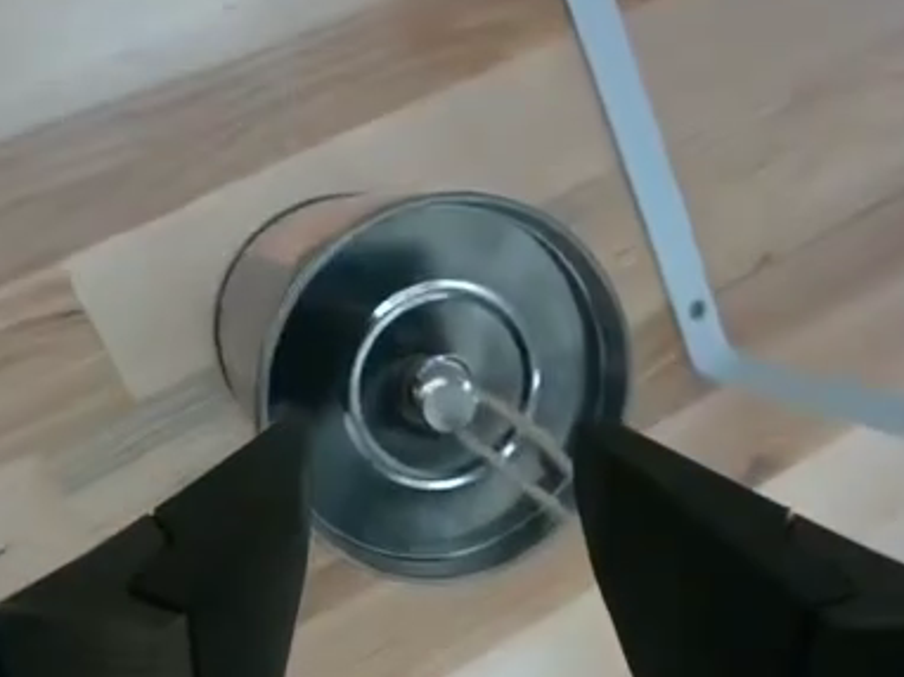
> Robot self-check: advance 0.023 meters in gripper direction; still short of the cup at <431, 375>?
yes
